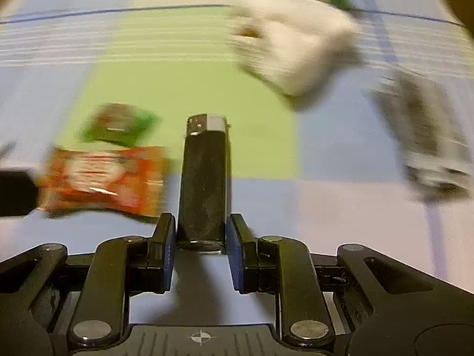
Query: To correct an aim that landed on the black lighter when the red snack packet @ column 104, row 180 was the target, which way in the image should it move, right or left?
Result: left
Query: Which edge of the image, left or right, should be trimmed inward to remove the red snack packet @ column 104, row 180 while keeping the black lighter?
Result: left
